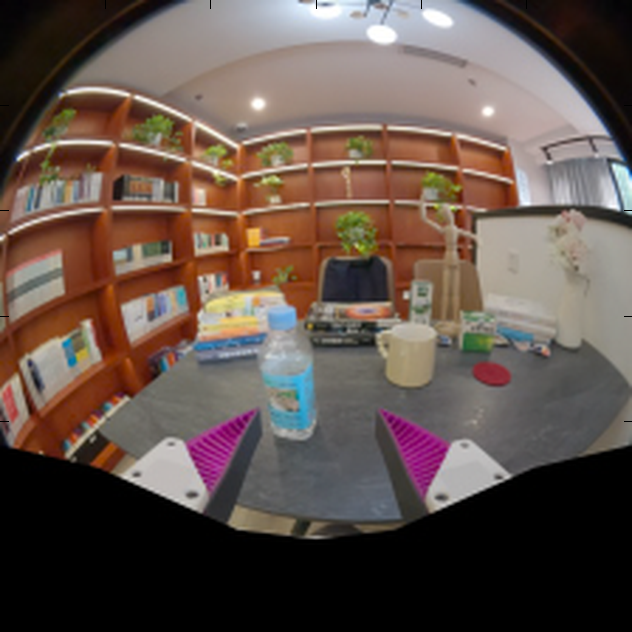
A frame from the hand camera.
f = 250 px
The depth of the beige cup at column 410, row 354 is 36.4 cm.
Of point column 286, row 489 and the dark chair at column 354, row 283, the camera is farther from the dark chair at column 354, row 283.
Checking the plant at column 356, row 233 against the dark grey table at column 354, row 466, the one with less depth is the dark grey table.
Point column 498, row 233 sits 96.2 cm from the camera.
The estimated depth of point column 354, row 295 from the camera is 118.0 cm.
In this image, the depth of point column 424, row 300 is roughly 56.1 cm.
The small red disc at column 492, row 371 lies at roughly 37.8 cm from the camera.
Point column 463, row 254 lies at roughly 223.8 cm from the camera.
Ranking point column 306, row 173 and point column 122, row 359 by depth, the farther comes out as point column 306, row 173.
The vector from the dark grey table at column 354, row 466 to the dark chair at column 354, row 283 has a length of 100.8 cm.
